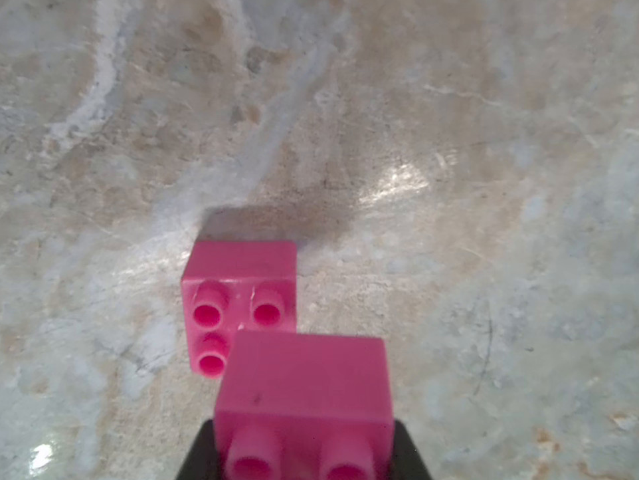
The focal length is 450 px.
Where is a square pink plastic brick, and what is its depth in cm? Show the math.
Position in the image: (305, 395)
Opposite edges: (216, 438), (391, 448)
Size in pixels = sqrt((391 - 216)**2 + (448 - 438)**2) = 175 px
Actual size ~ 3.1 cm
Distance from the camera = focal length * actual size / size in pixels = 450 * 3.1 / 175 = 8.0 cm
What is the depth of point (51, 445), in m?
0.170
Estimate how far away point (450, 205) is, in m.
0.136
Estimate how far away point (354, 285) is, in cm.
14.6
